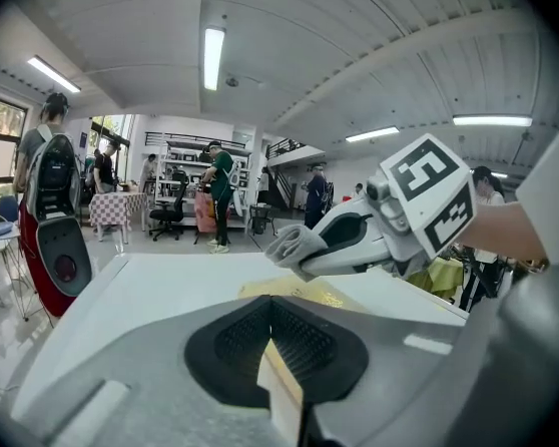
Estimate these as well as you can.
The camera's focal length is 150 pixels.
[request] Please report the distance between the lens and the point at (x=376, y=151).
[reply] Around 157.3 in
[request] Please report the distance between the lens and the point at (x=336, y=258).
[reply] Around 6.1 in
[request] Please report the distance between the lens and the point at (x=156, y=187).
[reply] Around 94.1 in
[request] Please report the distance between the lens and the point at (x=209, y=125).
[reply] Around 165.6 in
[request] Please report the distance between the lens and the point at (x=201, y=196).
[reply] Around 99.8 in
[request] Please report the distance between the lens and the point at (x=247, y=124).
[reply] Around 130.1 in
